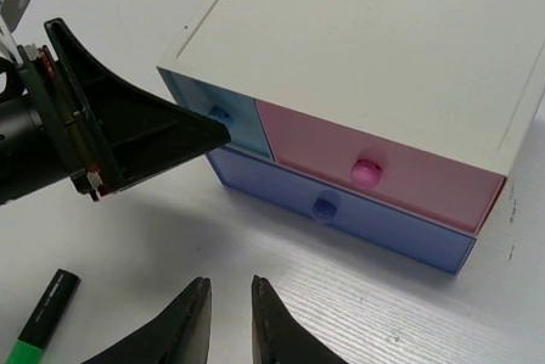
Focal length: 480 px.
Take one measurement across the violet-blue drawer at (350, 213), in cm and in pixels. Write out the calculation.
Actual size ≈ 22.0 cm
Edge pixels: (210, 160), (466, 257)
Apparent size = sqrt((466 - 210)^2 + (257 - 160)^2) = 274 px
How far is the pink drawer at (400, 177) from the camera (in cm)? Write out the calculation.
Actual size ≈ 14.7 cm
Edge pixels: (268, 136), (491, 206)
Apparent size = sqrt((491 - 268)^2 + (206 - 136)^2) = 234 px
Distance = focal length * actual size / apparent size = 480 * 14.7 / 234 = 30.2 cm
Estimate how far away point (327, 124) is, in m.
0.278
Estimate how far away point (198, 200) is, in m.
0.463
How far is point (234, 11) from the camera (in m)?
0.328
